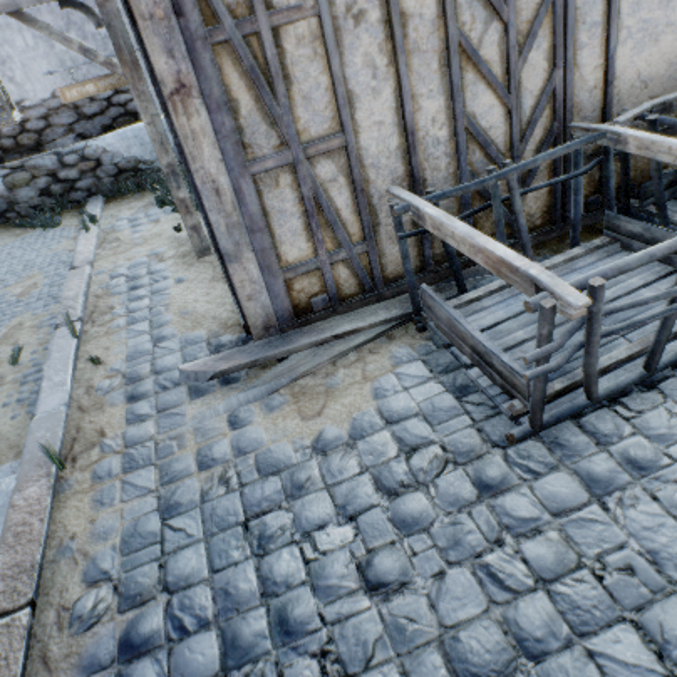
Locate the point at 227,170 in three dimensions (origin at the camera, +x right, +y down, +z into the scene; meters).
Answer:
(-0.78, -1.20, 3.66)

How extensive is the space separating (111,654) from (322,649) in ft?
3.51

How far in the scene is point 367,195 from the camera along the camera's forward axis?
4112 millimetres

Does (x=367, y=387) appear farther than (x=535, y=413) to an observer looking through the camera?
Yes

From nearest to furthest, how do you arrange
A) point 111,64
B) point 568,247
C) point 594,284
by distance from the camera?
1. point 594,284
2. point 568,247
3. point 111,64

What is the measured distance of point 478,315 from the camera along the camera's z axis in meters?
4.06

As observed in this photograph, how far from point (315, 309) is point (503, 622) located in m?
2.63

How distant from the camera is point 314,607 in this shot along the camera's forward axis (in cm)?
275

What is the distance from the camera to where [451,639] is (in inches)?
99.0

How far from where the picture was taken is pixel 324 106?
3.64 m

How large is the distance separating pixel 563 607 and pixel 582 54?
12.7ft

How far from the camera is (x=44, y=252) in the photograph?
7462 millimetres

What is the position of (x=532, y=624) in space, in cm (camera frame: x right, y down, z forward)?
(85, 123, 249)

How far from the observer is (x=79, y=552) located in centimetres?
330

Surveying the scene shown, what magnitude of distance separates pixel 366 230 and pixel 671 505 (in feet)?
8.71

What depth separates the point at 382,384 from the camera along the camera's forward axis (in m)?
3.88

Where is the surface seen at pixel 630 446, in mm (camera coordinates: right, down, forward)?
(1627, 581, 3072)

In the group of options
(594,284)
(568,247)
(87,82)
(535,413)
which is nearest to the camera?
(594,284)

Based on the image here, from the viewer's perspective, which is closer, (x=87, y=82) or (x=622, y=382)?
(x=622, y=382)

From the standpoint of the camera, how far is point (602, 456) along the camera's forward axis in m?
3.06

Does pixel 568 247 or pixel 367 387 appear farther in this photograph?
pixel 568 247

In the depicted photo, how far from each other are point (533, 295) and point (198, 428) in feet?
8.17

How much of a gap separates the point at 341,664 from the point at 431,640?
415mm
